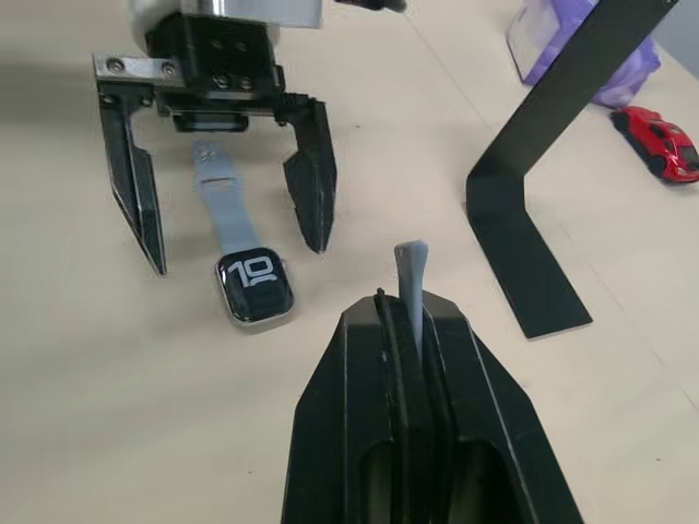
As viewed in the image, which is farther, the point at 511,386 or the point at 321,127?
the point at 321,127

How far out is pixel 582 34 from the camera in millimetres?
203

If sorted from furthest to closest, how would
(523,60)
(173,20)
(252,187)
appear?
(523,60), (252,187), (173,20)

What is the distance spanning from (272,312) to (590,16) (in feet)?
0.672

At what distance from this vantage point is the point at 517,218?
300 mm

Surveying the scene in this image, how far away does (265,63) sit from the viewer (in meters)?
0.180

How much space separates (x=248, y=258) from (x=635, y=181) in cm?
35.2

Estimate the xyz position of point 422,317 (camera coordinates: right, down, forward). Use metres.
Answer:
(0.013, 0.011, 0.078)

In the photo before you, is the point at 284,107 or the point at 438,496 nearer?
the point at 438,496

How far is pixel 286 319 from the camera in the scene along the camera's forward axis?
211mm

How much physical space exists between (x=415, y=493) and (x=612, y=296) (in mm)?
287

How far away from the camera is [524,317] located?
0.848 ft

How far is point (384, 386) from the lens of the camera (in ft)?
0.210

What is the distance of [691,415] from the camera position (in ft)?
0.840

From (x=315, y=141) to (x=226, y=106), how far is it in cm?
4.3

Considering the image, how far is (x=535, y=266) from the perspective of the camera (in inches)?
11.11

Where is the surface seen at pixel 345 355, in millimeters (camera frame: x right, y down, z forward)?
(-1, 16, 70)

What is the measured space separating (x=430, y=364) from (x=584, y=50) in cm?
21.4

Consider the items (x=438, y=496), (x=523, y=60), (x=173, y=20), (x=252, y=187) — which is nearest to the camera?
(x=438, y=496)

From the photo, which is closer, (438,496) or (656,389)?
(438,496)

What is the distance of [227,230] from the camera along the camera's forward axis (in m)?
0.230

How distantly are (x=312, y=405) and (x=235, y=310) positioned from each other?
149 mm

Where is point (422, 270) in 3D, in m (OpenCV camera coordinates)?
(0.014, 0.002, 0.079)
